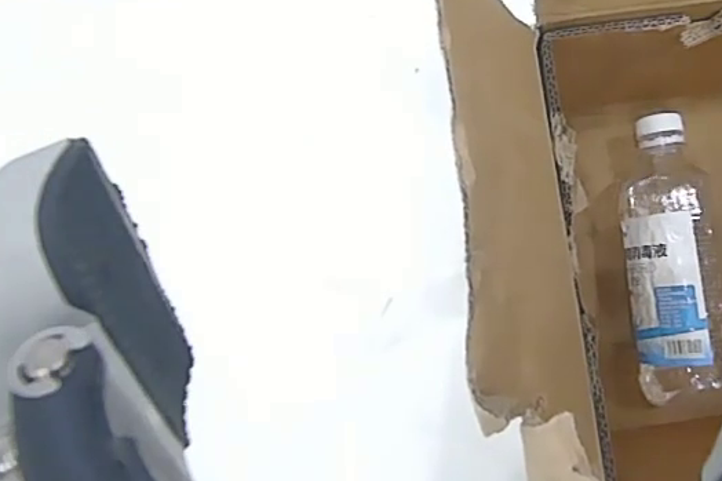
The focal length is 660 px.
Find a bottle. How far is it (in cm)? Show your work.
Location: (685, 341)
Edges: (656, 114), (692, 395)
Size in pixels = sqrt((692 - 656)^2 + (395 - 114)^2) = 283 px
True size: about 17.7 cm
Depth = focal length * true size / size in pixels = 660 * 17.7 / 283 = 41.3 cm
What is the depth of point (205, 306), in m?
0.461
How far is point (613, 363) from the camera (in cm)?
44.7
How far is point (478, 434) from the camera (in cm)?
44.4
